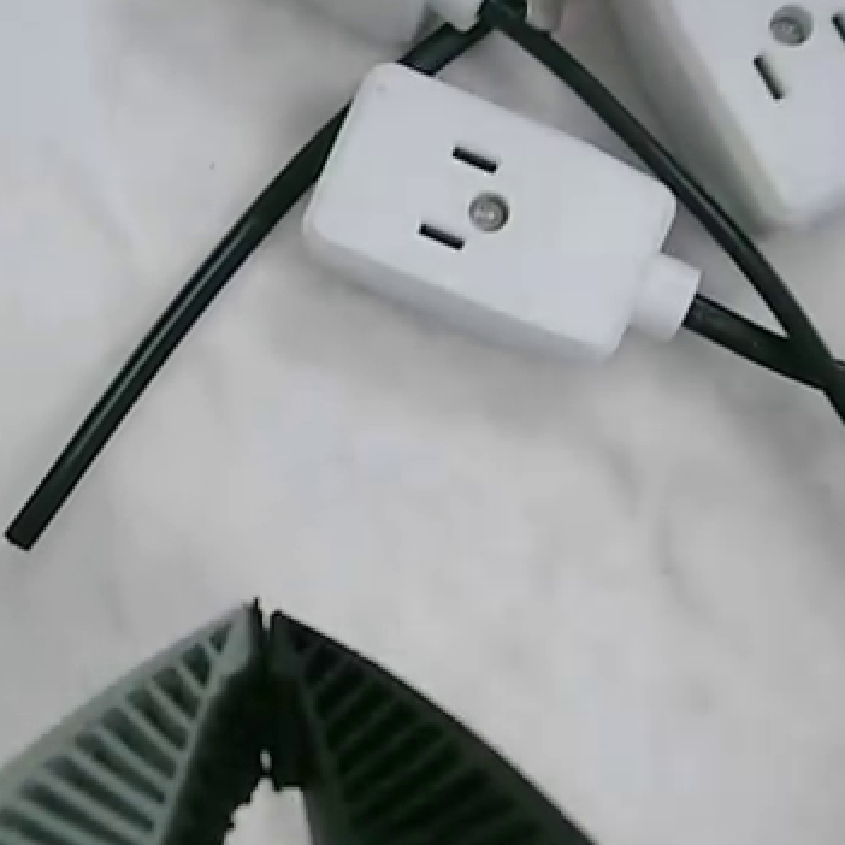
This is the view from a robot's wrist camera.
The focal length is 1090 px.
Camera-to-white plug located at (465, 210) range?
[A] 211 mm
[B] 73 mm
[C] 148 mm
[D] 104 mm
C
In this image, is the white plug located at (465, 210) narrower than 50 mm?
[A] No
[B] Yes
B
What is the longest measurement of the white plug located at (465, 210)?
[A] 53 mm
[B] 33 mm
A
